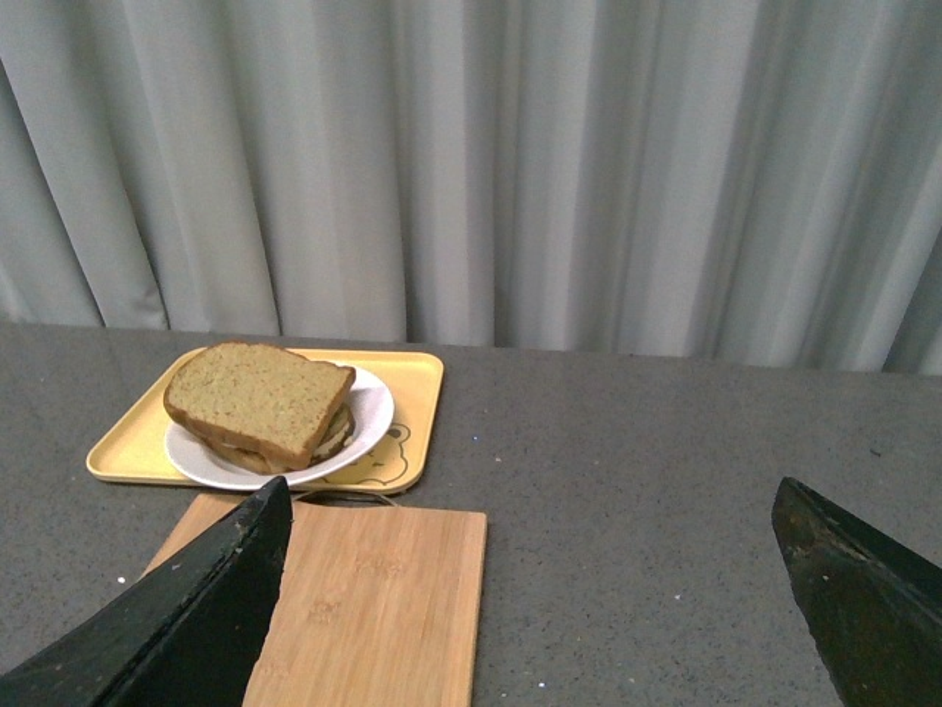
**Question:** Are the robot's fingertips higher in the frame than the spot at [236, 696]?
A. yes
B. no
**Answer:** A.

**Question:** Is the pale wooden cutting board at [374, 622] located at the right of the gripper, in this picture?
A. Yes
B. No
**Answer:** B.

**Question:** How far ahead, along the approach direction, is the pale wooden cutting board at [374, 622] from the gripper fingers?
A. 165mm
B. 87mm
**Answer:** A.

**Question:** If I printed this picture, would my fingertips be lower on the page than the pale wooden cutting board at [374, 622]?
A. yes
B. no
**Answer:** B.

